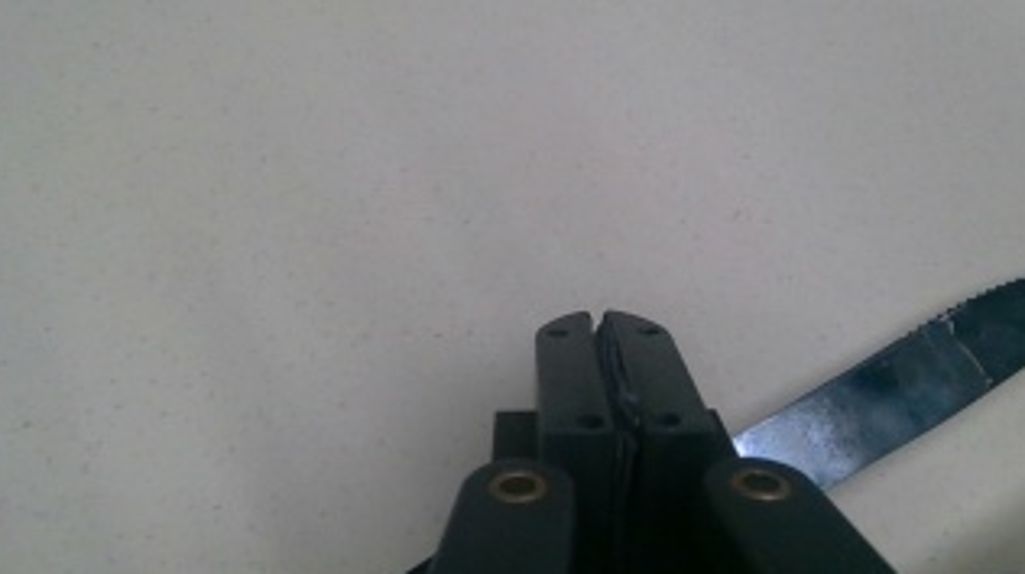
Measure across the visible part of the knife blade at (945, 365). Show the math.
Real span: about 1.5 cm
Endpoints: (922, 325), (968, 402)
Span in the image = sqrt((968 - 922)^2 + (402 - 325)^2) = 90 px
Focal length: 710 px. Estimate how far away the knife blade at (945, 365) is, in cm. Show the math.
Distance = focal length * real span / span in the image = 710 * 1.5 / 90 = 11.8 cm
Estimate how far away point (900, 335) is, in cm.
12.4
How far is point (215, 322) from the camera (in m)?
0.11
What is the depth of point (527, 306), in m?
0.12
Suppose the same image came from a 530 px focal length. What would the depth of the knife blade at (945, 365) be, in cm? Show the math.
Distance = focal length * real span / span in the image = 530 * 1.5 / 90 = 8.8 cm
